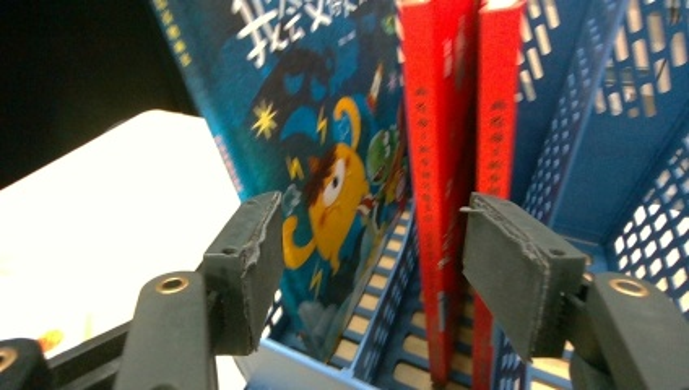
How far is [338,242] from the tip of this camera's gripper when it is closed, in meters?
0.145

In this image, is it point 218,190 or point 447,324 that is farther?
point 218,190

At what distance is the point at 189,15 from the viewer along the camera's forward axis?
12.3 centimetres

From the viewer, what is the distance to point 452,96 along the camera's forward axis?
0.470 ft

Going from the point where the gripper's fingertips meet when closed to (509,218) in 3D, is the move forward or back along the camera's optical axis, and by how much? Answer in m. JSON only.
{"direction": "back", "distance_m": 0.029}

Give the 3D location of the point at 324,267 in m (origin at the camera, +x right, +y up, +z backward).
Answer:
(-0.013, -0.049, -0.239)

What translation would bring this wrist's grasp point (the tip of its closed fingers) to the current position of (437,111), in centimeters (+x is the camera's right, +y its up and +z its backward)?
(2.6, 3.7, -1.7)

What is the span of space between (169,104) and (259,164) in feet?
5.746

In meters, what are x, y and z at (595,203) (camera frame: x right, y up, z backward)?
(0.232, -0.008, -0.322)

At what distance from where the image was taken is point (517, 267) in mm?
77

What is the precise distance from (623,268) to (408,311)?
0.183 metres

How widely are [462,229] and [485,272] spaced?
11.3 centimetres

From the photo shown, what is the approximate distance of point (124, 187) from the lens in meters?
0.465

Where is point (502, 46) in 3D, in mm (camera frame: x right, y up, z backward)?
(48, 44, -105)

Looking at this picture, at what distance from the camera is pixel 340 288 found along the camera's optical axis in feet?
0.876

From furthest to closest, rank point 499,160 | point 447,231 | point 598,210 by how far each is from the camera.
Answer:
point 598,210, point 447,231, point 499,160

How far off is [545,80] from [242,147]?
252 millimetres

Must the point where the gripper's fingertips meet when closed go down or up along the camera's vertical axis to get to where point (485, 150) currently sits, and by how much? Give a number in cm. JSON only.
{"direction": "up", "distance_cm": 2.3}

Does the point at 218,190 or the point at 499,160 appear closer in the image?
the point at 499,160

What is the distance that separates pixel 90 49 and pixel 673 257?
179.7 cm

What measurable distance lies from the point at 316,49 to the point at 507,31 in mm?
118

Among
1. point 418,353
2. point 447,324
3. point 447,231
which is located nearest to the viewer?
point 447,231

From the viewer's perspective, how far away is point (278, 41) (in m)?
0.167

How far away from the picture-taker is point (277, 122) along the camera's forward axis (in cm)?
17.4

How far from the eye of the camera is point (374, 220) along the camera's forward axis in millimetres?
315

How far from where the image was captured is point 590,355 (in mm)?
62

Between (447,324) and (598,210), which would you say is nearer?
(447,324)
